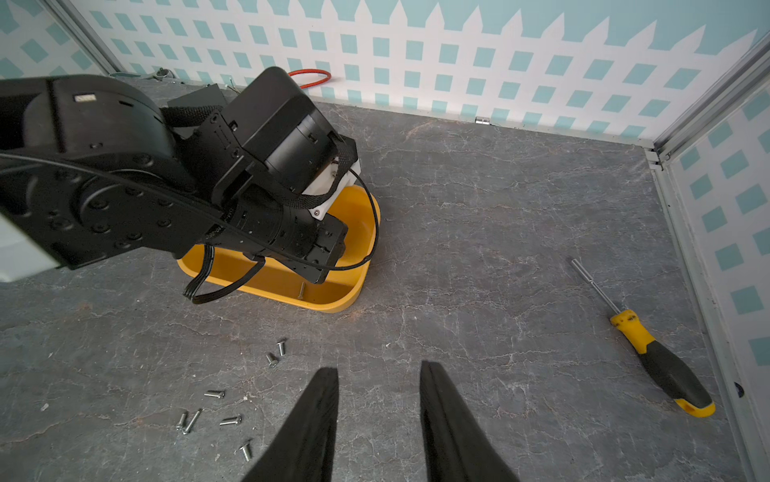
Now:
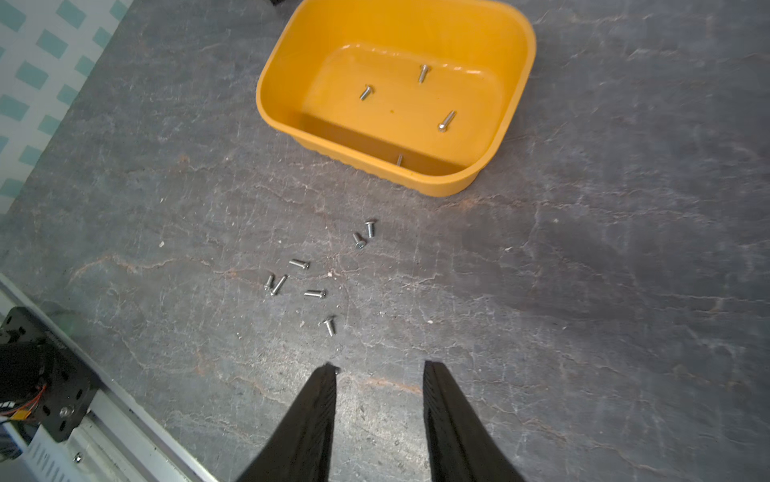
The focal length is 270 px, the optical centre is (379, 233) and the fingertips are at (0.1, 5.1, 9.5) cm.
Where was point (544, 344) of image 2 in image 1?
[420, 416]
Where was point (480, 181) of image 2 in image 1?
[363, 295]
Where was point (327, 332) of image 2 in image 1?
[243, 458]
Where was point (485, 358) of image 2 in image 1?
[380, 442]
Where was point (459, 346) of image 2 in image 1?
[360, 436]
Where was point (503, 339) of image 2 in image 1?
[392, 420]
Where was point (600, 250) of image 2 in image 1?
[444, 335]
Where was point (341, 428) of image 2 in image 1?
out of view
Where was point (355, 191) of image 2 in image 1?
[267, 316]
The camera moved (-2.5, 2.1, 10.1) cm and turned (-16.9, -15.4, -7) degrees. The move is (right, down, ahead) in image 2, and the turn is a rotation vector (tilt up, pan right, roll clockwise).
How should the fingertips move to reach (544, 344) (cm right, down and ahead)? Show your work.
Match in image 1: (420, 416)
Lens distortion: small
With the camera's turn undone = (420, 416) rotated by (16.9, 15.4, 7) degrees = (471, 331)
Parallax in x = 471 - 544 = -73 px
Pixels from centre = 471 - 379 = 92 px
Depth = (focal length · move right - pixels from centre · move ahead) / parallax = (270 · (-2.5) - 92 · 10.1) / (-73) = (-675 - 929.2) / (-73) = -1604.2 / (-73) = 22.0 cm
Right of the camera ≈ 13.6 cm
Down from the camera ≈ 8.4 cm
Offset = (right, down, depth) - fingertips = (13.6, 8.4, 22.0) - (0.1, 5.1, 9.5) = (13.5, 3.3, 12.5) cm
Would the fingertips close on that exact spot? no
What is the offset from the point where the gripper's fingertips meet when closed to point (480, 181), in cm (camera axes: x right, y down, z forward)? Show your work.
Match in image 1: (363, 295)
Lens distortion: small
With the camera's turn undone = (363, 295) rotated by (16.9, 15.4, 7) degrees = (434, 216)
Parallax in x = 434 - 480 = -46 px
Pixels from centre = 434 - 379 = 55 px
Depth = (focal length · move right - pixels from centre · move ahead) / parallax = (270 · (-2.5) - 55 · 10.1) / (-46) = (-675 - 555.5) / (-46) = -1230.5 / (-46) = 26.8 cm
Right of the camera ≈ 10.0 cm
Down from the camera ≈ -4.8 cm
Offset = (right, down, depth) - fingertips = (10.0, -4.8, 26.8) - (0.1, 5.1, 9.5) = (9.9, -9.9, 17.3) cm
Would the fingertips close on that exact spot? no
